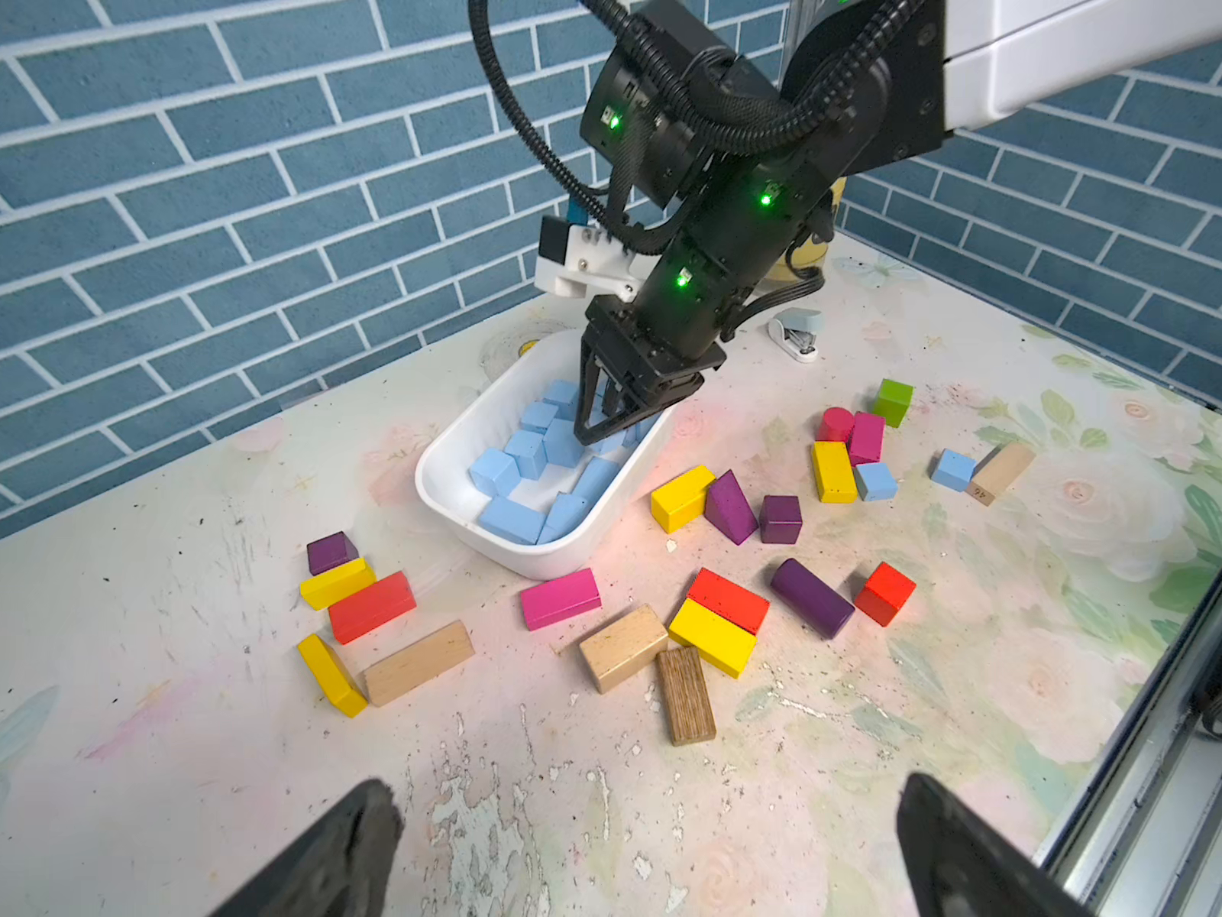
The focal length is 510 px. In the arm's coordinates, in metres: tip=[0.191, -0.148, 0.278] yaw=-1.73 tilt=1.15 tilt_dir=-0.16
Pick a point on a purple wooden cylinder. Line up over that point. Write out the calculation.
Purple wooden cylinder: pixel (825, 609)
Where the gripper would land: (647, 888)
Error right in the picture: about 0.131 m
Error up in the picture: about 0.153 m
Picture right, in the arm's axes = (cos(yaw), sin(yaw)) = (cos(-1.73), sin(-1.73)) = (-0.159, -0.987)
Picture up, in the arm's axes = (-sin(yaw), cos(yaw)) = (0.987, -0.159)
Move = error right * picture right + error up * picture up = 0.131 * (-0.159, -0.987) + 0.153 * (0.987, -0.159) = (0.130, -0.154) m
Target = tip + move = (0.191, -0.148) + (0.130, -0.154) = (0.321, -0.302) m
Length of the move = sqrt(0.130^2 + (-0.154)^2) = 0.202 m
Lined up to begin with (within 0.02 m)? 0.202 >= 0.02, so no
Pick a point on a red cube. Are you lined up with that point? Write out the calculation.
Red cube: pixel (886, 594)
Where the gripper would land: (647, 888)
Error right in the picture: about 0.180 m
Error up in the picture: about 0.164 m
Picture right, in the arm's axes = (cos(yaw), sin(yaw)) = (cos(-1.73), sin(-1.73)) = (-0.159, -0.987)
Picture up, in the arm's axes = (-sin(yaw), cos(yaw)) = (0.987, -0.159)
Move = error right * picture right + error up * picture up = 0.180 * (-0.159, -0.987) + 0.164 * (0.987, -0.159) = (0.133, -0.204) m
Target = tip + move = (0.191, -0.148) + (0.133, -0.204) = (0.324, -0.352) m
Length of the move = sqrt(0.133^2 + (-0.204)^2) = 0.244 m
Lined up (within 0.02 m)? 0.244 >= 0.02, so no
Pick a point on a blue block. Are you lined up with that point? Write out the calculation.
Blue block: pixel (494, 469)
Where the gripper would land: (647, 888)
Error right in the picture: about -0.133 m
Error up in the picture: about 0.281 m
Picture right, in the arm's axes = (cos(yaw), sin(yaw)) = (cos(-1.73), sin(-1.73)) = (-0.159, -0.987)
Picture up, in the arm's axes = (-sin(yaw), cos(yaw)) = (0.987, -0.159)
Move = error right * picture right + error up * picture up = -0.133 * (-0.159, -0.987) + 0.281 * (0.987, -0.159) = (0.298, 0.087) m
Target = tip + move = (0.191, -0.148) + (0.298, 0.087) = (0.489, -0.061) m
Length of the move = sqrt(0.298^2 + 0.087^2) = 0.310 m
Lined up (within 0.02 m)? 0.310 >= 0.02, so no
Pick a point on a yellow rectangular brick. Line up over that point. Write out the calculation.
Yellow rectangular brick: pixel (723, 644)
Where the gripper would land: (647, 888)
Error right in the picture: about 0.057 m
Error up in the picture: about 0.134 m
Picture right, in the arm's axes = (cos(yaw), sin(yaw)) = (cos(-1.73), sin(-1.73)) = (-0.159, -0.987)
Picture up, in the arm's axes = (-sin(yaw), cos(yaw)) = (0.987, -0.159)
Move = error right * picture right + error up * picture up = 0.057 * (-0.159, -0.987) + 0.134 * (0.987, -0.159) = (0.123, -0.078) m
Target = tip + move = (0.191, -0.148) + (0.123, -0.078) = (0.314, -0.226) m
Length of the move = sqrt(0.123^2 + (-0.078)^2) = 0.146 m
Lined up to begin with (within 0.02 m)? 0.146 >= 0.02, so no
